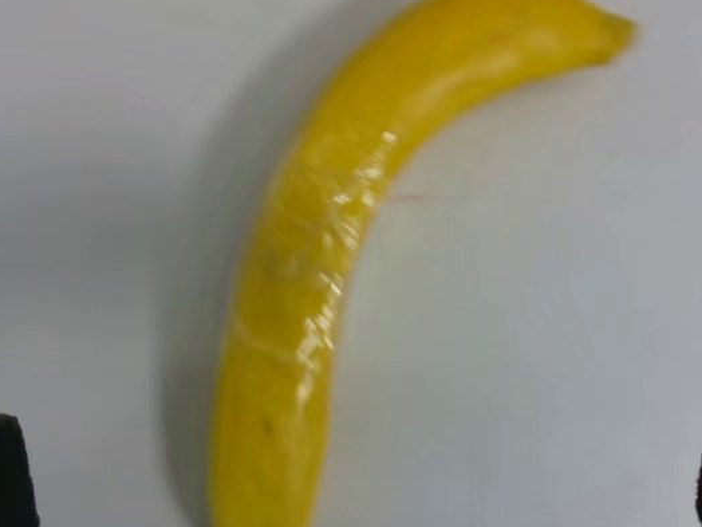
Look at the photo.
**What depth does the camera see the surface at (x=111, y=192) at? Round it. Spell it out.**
twenty centimetres

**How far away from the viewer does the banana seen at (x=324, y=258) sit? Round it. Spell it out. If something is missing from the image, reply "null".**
nineteen centimetres

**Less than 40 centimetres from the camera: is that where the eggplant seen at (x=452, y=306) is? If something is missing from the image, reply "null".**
null

